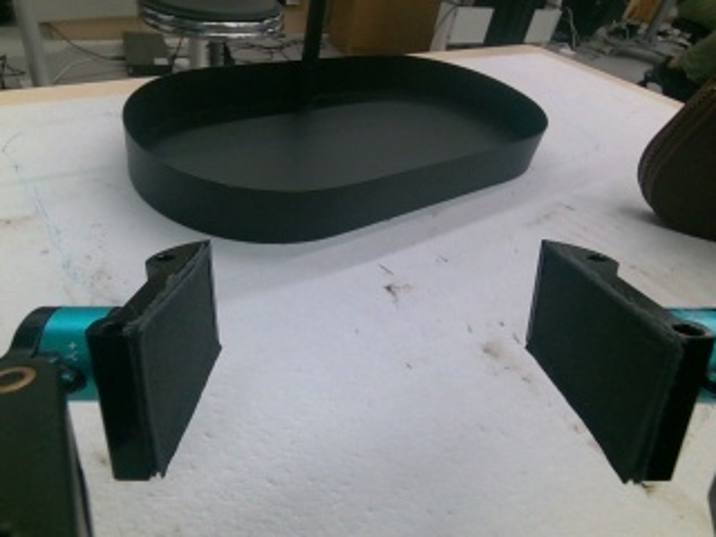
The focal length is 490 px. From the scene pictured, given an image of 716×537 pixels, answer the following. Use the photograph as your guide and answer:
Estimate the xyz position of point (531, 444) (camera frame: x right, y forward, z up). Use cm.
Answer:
(6.2, 17.7, -6.3)

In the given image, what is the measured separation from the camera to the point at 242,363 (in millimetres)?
179

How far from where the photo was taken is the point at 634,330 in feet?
0.26

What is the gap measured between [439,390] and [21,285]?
0.562 ft

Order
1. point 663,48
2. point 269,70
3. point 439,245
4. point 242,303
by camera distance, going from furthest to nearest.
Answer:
point 663,48, point 269,70, point 439,245, point 242,303

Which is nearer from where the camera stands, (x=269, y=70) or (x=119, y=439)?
(x=119, y=439)

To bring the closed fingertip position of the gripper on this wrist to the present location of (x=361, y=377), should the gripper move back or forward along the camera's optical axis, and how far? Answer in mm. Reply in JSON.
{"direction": "forward", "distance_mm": 71}

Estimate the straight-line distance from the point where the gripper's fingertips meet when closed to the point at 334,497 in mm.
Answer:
72

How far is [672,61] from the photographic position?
2.57 m

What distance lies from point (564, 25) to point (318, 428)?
3.99 m

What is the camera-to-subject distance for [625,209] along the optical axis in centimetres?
33.4

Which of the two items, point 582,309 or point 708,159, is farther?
point 708,159

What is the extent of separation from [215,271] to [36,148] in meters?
0.14

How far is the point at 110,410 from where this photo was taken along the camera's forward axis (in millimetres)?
73

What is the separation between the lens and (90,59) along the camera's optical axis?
1.94m

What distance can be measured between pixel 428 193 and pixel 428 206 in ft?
0.04

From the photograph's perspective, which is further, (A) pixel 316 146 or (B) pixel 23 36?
(B) pixel 23 36

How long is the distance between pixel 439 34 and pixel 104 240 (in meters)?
2.31

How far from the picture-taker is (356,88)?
39.2 centimetres

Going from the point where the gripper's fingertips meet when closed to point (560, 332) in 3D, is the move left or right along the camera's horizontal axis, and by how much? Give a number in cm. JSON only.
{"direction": "right", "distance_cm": 3.8}

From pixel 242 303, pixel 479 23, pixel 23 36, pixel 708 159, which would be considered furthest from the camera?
pixel 479 23

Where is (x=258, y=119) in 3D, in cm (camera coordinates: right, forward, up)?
(-7.0, 33.5, 10.4)

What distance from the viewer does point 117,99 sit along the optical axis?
325 mm

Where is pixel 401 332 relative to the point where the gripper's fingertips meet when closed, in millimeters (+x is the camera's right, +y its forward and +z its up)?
(15, 93, -19)

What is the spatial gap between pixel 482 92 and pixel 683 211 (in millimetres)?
176

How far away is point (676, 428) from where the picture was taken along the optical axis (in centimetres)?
7.5

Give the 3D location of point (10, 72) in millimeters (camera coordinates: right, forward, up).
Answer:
(-1208, 1608, 680)
